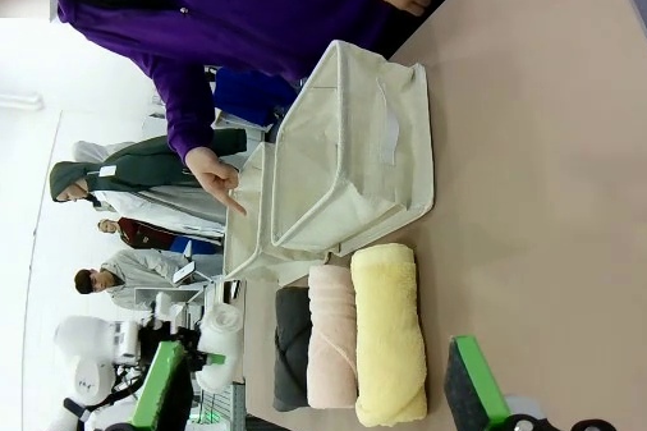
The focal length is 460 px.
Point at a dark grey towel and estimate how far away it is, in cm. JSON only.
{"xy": [292, 338], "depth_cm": 77.1}
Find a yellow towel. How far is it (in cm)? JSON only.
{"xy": [391, 363], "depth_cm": 49.5}
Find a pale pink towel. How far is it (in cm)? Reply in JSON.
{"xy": [331, 351], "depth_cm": 64.1}
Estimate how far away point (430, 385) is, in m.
0.507
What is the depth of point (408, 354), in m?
0.502
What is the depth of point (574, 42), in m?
0.366
